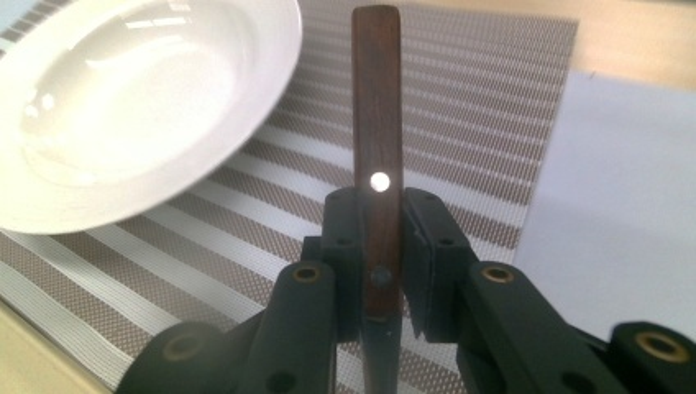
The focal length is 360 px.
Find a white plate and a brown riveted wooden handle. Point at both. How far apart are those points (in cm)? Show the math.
White plate: at (143, 81), depth ≈ 24.2 cm
Brown riveted wooden handle: at (375, 18), depth ≈ 9.2 cm
Difference across the image ≈ 15.0 cm
Depth difference = 24.2 - 9.2 = 15.0 cm
Straight-line distance = √(difference across the image² + depth difference²) = √(15.0² + 15.0²) = 21.2 cm
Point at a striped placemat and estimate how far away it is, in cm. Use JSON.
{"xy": [184, 263], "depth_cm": 17.6}
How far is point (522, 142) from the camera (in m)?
0.177
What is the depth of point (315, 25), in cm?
24.9
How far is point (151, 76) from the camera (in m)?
0.243
